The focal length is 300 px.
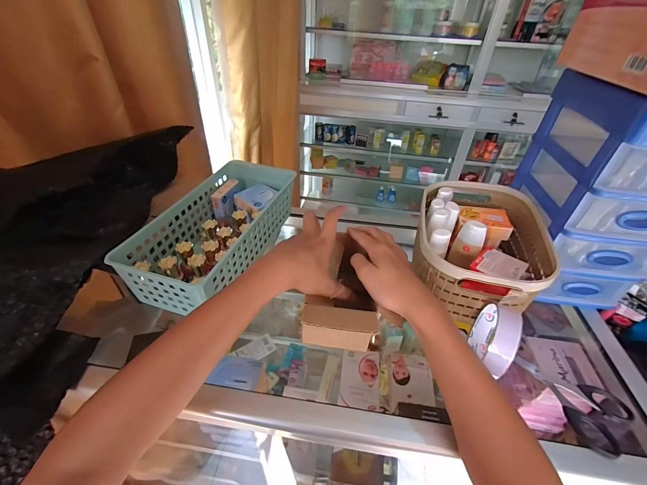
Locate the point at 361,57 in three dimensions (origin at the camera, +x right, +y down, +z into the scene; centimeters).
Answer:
(22.2, -107.5, 172.7)

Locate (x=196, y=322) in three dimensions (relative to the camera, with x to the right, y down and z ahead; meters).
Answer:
(-0.112, 0.070, 0.261)

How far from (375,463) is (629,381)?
334mm

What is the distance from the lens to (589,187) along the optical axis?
13.13 inches

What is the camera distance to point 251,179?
558 mm

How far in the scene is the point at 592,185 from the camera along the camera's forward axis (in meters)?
0.330

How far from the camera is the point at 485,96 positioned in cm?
151.2

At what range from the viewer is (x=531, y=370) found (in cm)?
35.6

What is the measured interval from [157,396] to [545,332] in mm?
713

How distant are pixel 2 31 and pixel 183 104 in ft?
0.997

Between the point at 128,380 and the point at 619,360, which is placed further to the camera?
the point at 619,360

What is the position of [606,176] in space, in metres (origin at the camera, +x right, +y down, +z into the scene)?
(0.302, -0.070, 0.318)

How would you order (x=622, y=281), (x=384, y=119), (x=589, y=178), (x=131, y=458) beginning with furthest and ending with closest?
1. (x=384, y=119)
2. (x=622, y=281)
3. (x=589, y=178)
4. (x=131, y=458)

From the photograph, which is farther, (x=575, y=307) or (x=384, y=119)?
(x=384, y=119)

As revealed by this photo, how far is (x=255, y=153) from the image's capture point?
3.859ft

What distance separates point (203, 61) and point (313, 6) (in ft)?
2.957

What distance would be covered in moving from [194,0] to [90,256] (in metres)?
1.003

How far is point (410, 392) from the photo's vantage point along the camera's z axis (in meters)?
0.511

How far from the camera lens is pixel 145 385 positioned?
0.777 ft

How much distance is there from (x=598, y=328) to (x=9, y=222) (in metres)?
0.792

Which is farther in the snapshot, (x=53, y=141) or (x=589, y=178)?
(x=53, y=141)

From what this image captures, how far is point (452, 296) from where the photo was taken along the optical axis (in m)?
0.376

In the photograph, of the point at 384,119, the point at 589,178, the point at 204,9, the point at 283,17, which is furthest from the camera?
the point at 384,119
